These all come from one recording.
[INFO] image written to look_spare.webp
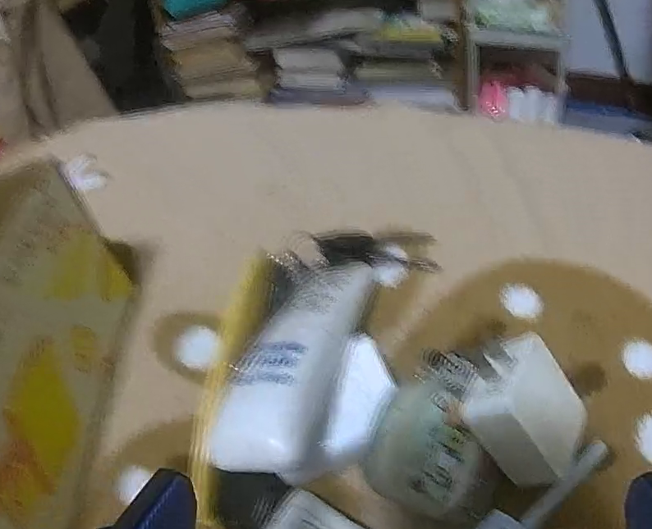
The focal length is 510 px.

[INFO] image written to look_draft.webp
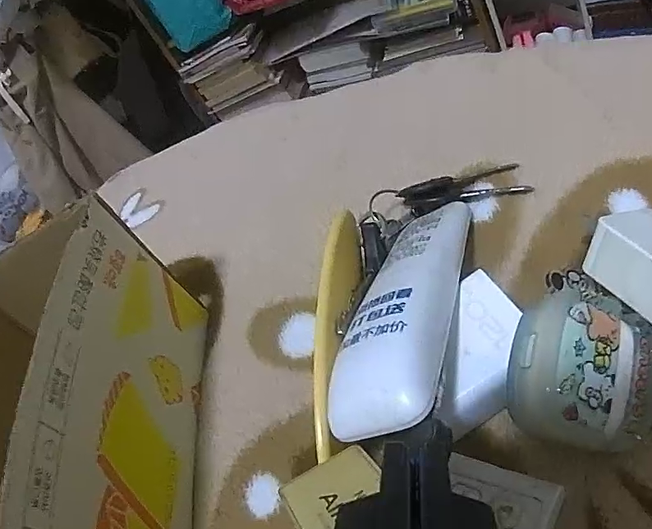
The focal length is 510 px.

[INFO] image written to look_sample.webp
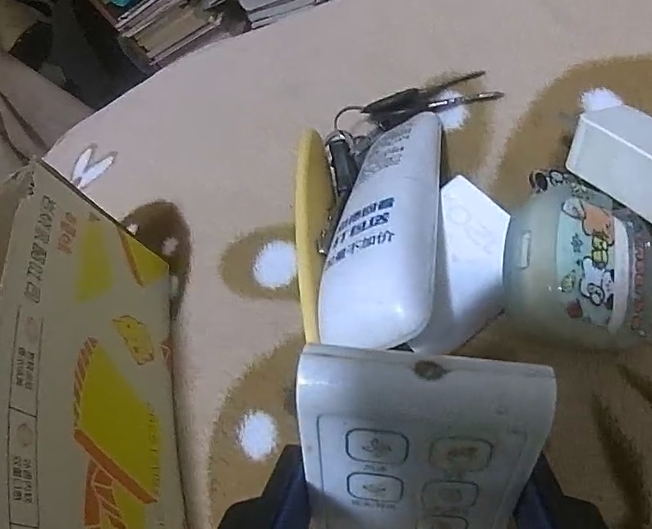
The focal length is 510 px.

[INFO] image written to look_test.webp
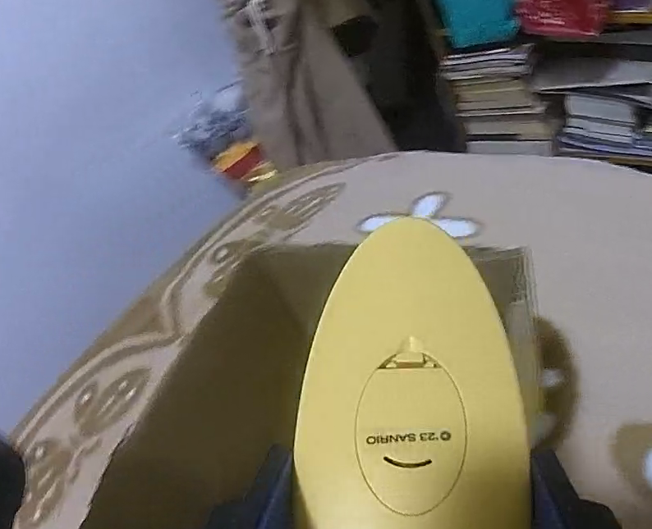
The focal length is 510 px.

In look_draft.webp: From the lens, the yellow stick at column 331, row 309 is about 19.9 centimeters away.
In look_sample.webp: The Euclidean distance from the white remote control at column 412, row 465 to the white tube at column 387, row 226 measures 9.2 centimeters.
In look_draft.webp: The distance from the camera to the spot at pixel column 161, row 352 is 25.0 centimeters.
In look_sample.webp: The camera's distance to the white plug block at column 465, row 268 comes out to 17.9 centimeters.
